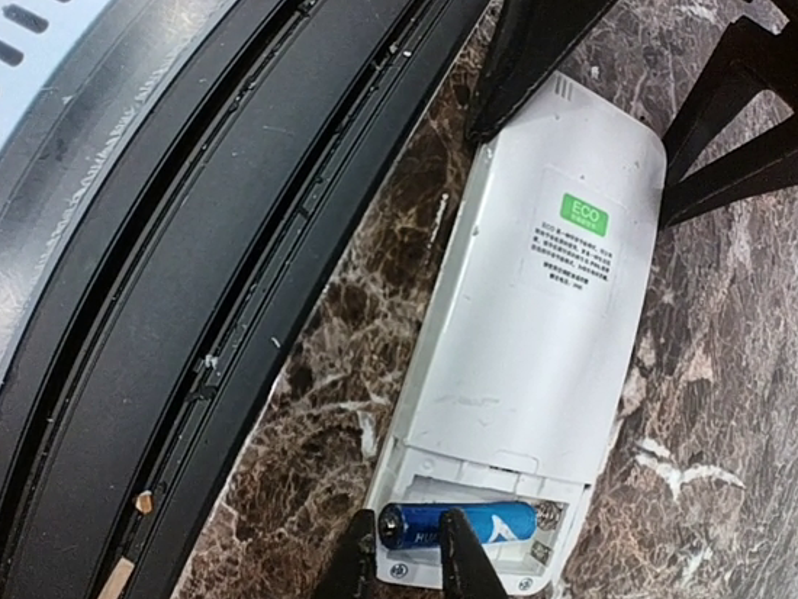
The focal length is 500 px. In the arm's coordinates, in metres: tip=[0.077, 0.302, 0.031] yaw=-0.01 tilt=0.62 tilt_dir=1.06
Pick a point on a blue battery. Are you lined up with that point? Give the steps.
Blue battery: pixel (409, 525)
Where the gripper would land if lowered vertically: (409, 528)
Gap right in the picture ≈ -0.002 m
Gap up in the picture ≈ 0.003 m
Picture right, in the arm's axes = (cos(yaw), sin(yaw)) = (cos(-0.01), sin(-0.01)) = (1.000, -0.010)
Picture up, in the arm's axes = (-sin(yaw), cos(yaw)) = (0.010, 1.000)
Move = gap right × picture right + gap up × picture up = -0.002 × (1.000, -0.010) + 0.003 × (0.010, 1.000) = (-0.002, 0.003) m
Target = tip + move = (0.077, 0.302) + (-0.002, 0.003) = (0.075, 0.305) m
Length of the move = √((-0.002)² + 0.003²) = 0.004 m
Lined up (within 0.02 m)? 0.004 < 0.02, so yes
